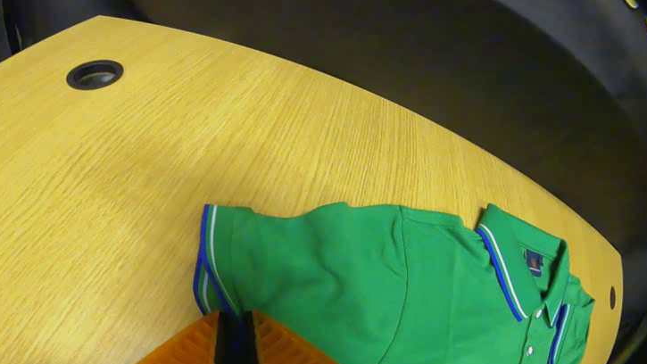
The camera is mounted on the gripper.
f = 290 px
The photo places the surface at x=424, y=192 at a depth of 248 millimeters.
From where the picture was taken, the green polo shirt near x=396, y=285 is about 163 millimeters away.
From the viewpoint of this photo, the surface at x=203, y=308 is 124 millimeters away.
